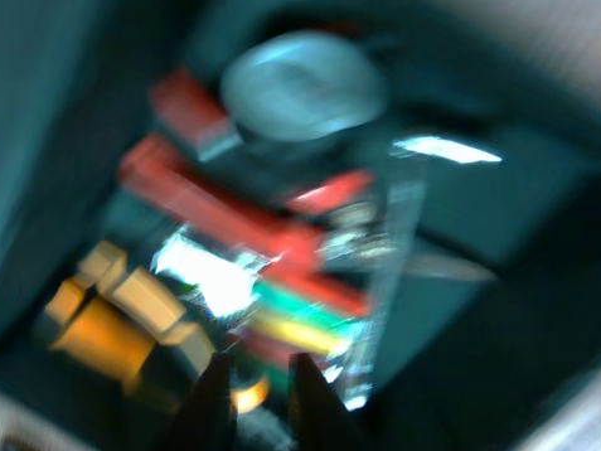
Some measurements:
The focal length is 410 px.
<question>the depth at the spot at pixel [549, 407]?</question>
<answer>Depth: 5.4 inches.</answer>
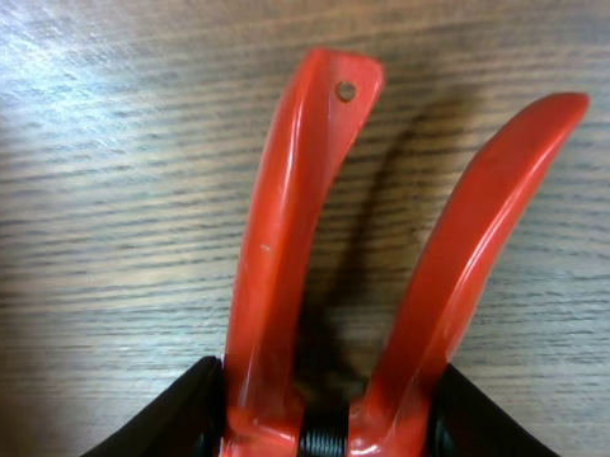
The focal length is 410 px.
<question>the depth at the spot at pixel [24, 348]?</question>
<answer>Depth: 4.6 inches.</answer>
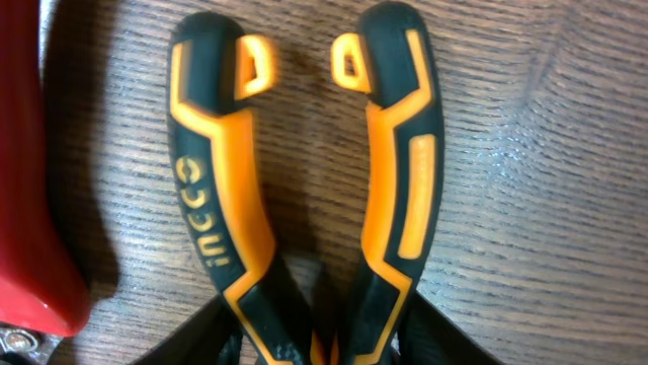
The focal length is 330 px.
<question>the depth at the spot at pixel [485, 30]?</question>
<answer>Depth: 3.0 inches.</answer>
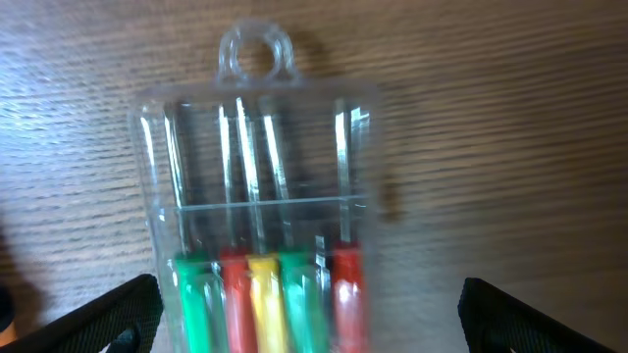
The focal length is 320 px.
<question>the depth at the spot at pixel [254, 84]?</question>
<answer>Depth: 4.1 inches.</answer>
